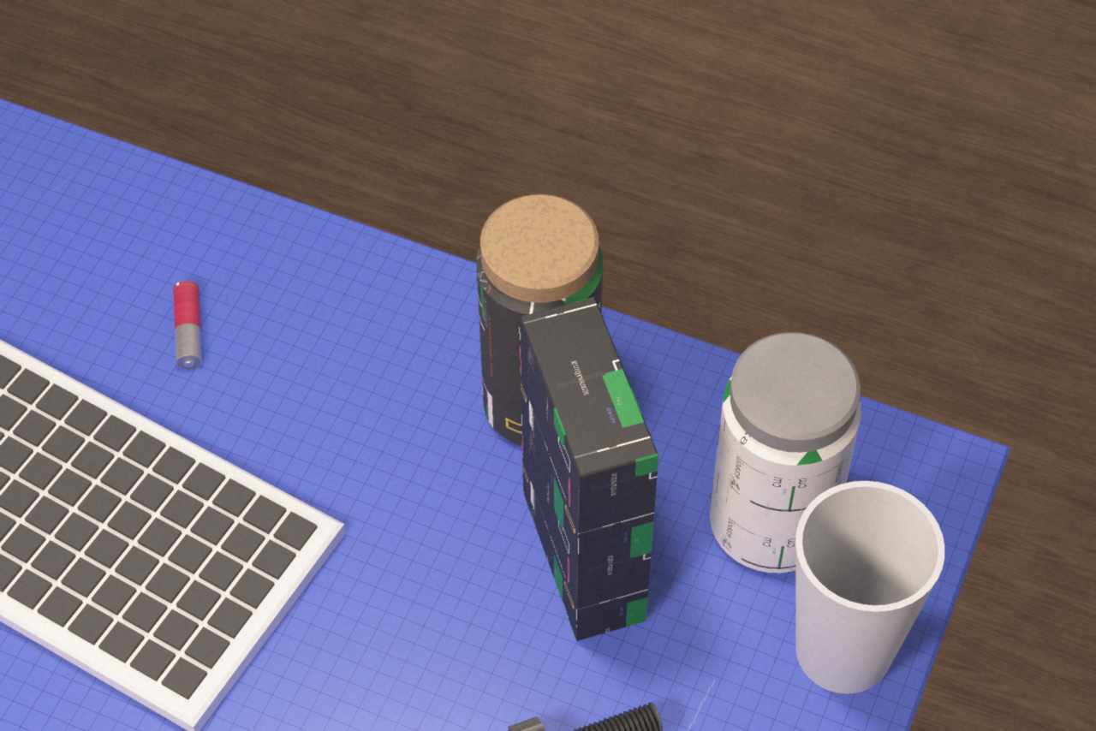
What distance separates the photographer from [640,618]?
107.9 centimetres

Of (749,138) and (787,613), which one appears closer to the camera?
(787,613)

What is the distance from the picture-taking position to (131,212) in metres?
1.23

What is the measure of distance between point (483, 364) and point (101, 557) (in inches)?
8.47

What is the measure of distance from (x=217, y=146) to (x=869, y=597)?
1.21 meters

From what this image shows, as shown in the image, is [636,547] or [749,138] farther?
[749,138]

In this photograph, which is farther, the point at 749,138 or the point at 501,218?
the point at 749,138

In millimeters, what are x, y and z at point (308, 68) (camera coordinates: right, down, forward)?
(-241, -300, 2181)

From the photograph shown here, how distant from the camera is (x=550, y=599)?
3.580 ft

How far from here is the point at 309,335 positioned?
3.874ft

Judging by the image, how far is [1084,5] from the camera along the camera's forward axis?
222.5 centimetres

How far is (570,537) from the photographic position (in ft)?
3.32

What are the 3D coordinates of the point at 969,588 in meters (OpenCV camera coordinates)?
(0.361, 0.191, 1.853)

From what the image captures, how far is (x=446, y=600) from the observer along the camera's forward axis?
3.580 feet

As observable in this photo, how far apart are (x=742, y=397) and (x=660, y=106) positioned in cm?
118.2

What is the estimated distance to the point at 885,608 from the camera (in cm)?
96.8

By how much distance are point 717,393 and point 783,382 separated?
15.5 centimetres
